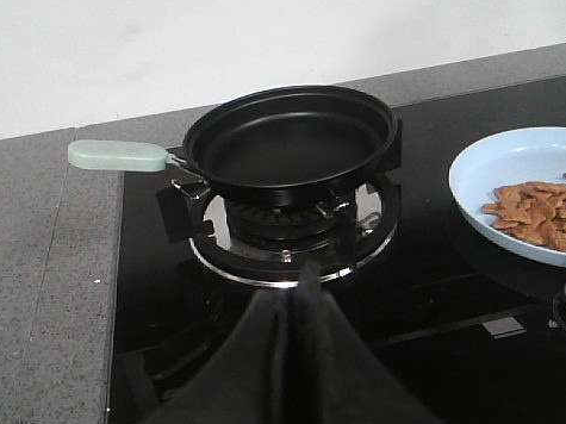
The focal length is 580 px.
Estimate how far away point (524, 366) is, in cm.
35.7
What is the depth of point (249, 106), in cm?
51.2
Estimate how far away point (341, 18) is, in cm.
70.1
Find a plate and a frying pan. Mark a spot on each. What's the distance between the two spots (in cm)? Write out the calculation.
Plate: pixel (532, 154), depth ≈ 53.4 cm
Frying pan: pixel (283, 148), depth ≈ 48.9 cm
Gap in the image plane ≈ 22.5 cm
Depth gap = 53.4 - 48.9 = 4.5 cm
Distance = √(gap in the image plane² + depth gap²) = √(22.5² + 4.5²) = 22.9 cm
